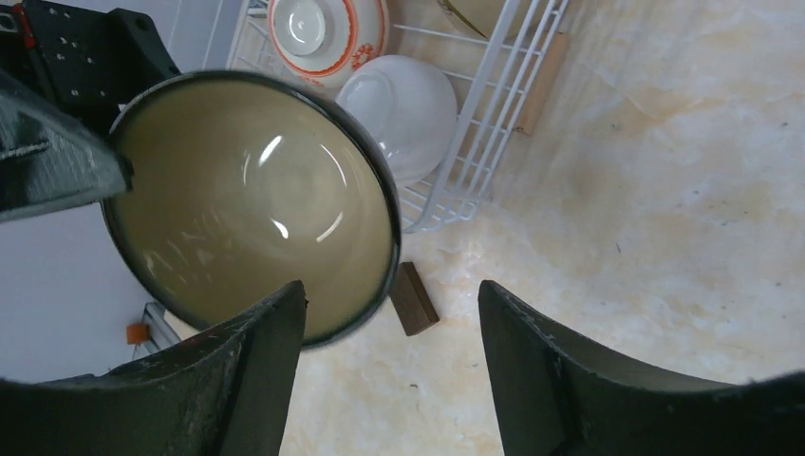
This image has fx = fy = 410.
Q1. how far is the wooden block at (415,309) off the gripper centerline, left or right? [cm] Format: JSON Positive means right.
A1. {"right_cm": 1.5}

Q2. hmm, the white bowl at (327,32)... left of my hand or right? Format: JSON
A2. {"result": "left"}

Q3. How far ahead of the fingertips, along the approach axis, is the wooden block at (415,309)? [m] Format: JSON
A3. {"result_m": 0.099}

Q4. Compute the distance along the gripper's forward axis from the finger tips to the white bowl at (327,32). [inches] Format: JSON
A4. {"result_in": 10.0}

